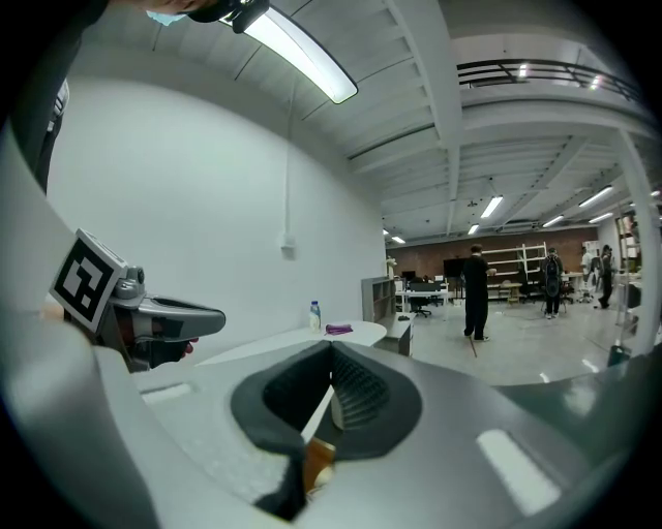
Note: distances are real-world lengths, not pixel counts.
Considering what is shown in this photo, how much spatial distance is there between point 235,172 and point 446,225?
5.827m

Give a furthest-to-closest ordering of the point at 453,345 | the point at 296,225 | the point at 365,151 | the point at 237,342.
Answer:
the point at 453,345 > the point at 365,151 > the point at 296,225 > the point at 237,342

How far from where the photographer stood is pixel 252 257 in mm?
827

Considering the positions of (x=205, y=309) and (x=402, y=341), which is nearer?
(x=205, y=309)

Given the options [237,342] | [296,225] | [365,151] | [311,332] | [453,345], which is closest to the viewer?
[237,342]

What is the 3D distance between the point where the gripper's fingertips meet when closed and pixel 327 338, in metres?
0.828

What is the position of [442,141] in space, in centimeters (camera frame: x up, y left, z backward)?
(126.0, -113.8, -115.8)

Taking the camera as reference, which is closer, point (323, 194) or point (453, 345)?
point (323, 194)

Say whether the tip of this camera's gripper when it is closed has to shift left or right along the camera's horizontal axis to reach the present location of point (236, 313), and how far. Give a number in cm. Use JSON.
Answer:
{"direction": "left", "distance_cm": 49.0}

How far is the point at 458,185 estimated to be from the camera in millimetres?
2247

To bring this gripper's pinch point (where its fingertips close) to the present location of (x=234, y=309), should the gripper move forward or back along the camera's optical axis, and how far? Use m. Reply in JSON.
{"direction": "forward", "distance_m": 0.608}

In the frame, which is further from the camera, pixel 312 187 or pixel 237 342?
pixel 312 187

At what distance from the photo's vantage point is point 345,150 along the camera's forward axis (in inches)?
66.07

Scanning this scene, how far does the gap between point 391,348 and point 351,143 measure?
2.387 metres

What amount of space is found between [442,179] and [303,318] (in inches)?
117.45

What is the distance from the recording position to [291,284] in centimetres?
102.3

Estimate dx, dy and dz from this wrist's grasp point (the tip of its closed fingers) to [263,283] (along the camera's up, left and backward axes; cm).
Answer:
(-6.8, 39.3, -75.8)

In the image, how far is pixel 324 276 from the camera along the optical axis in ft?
4.247

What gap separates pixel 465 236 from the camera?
4425 mm

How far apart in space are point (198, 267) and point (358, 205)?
1812 mm

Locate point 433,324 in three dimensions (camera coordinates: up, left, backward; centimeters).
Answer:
(-152.6, -250.8, -328.8)

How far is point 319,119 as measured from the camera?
1214 millimetres

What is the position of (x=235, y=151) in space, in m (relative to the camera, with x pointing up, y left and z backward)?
(0.676, 0.582, -0.734)

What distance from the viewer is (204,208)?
622 mm

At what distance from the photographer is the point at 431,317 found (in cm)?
388.4

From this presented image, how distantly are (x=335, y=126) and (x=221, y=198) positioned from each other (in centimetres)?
139.0

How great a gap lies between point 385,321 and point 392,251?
3.891 metres
